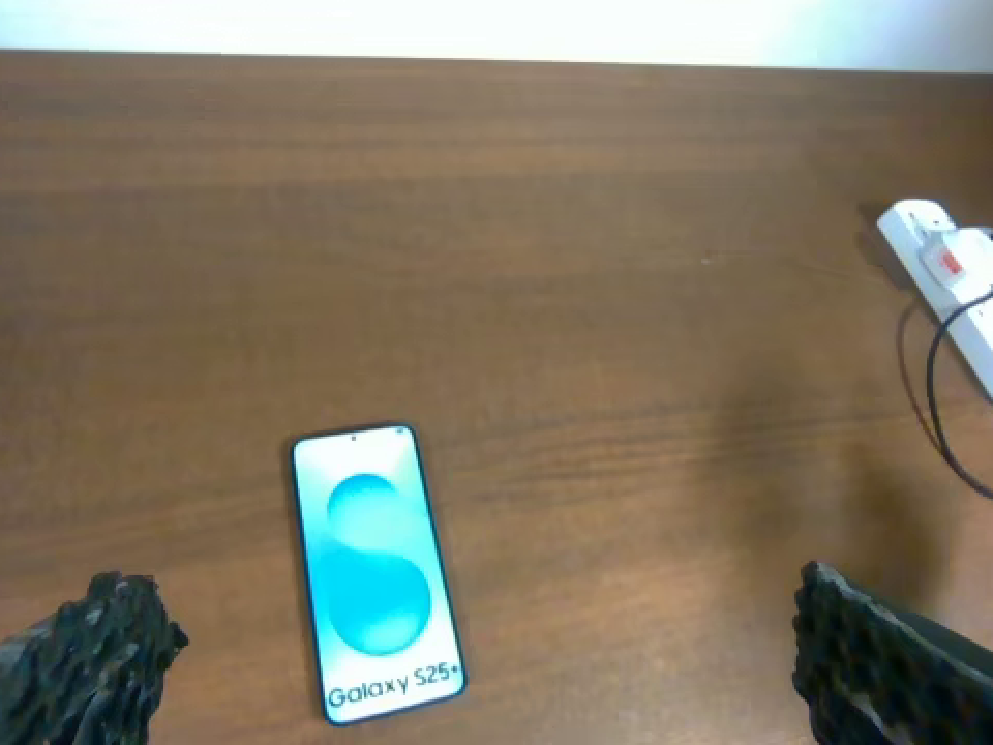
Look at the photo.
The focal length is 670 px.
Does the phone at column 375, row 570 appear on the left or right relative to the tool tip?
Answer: That's left.
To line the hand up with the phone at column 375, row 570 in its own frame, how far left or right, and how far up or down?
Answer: Shift 6.1 cm to the left and 18.8 cm down.
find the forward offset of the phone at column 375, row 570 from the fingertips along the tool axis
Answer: Around 21.4 cm to go.
